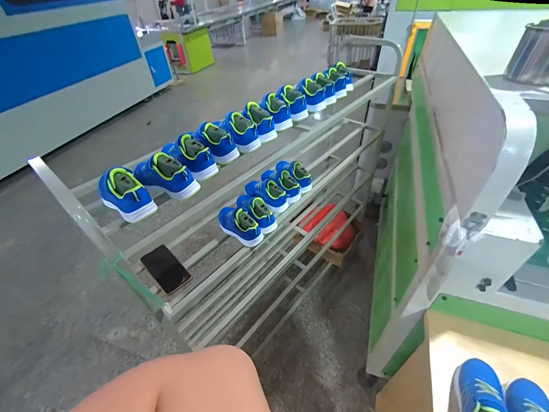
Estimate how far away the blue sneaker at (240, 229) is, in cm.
76.4
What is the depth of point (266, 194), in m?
0.82
